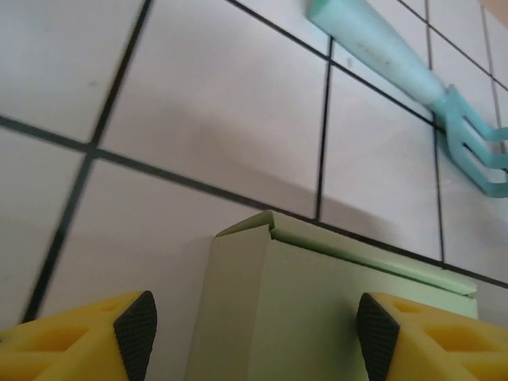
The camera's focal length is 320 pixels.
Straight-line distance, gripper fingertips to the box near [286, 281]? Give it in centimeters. 2
